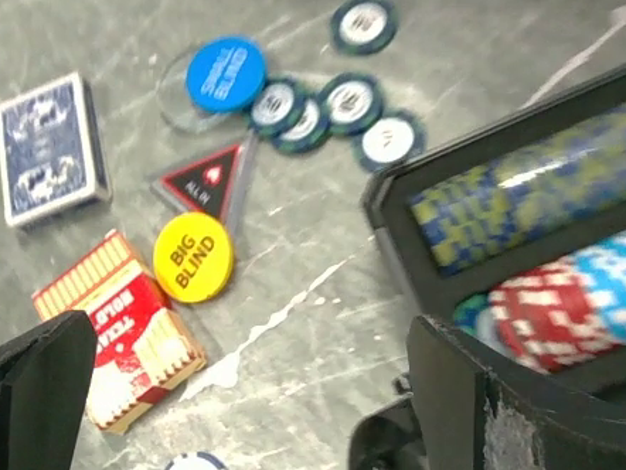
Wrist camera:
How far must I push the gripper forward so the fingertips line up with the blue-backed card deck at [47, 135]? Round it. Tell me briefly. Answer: It's 23 cm.
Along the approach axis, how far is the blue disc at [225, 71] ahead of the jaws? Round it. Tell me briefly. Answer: Something like 24 cm.
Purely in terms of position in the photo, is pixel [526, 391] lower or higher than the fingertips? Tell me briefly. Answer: In the photo, pixel [526, 391] appears lower than the fingertips.
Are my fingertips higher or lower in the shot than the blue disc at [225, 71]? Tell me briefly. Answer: In the shot, the fingertips appear lower than the blue disc at [225, 71].
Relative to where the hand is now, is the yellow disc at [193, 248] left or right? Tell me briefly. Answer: From what I can see, left.
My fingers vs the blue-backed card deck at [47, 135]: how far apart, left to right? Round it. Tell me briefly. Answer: Best guess: 14 cm left.
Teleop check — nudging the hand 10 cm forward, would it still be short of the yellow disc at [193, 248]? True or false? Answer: True.
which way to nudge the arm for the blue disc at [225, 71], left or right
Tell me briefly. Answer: left
